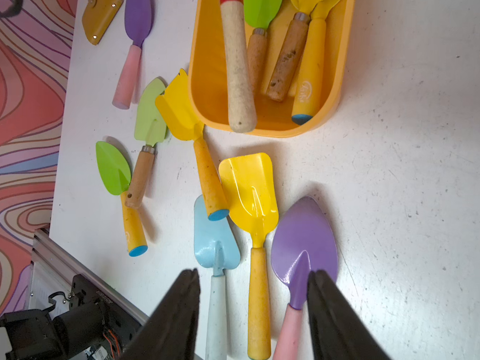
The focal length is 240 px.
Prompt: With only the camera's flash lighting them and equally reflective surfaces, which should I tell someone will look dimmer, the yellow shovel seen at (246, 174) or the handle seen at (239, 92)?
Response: the yellow shovel

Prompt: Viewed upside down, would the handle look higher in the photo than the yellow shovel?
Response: no

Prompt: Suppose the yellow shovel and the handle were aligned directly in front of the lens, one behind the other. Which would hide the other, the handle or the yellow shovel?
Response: the handle

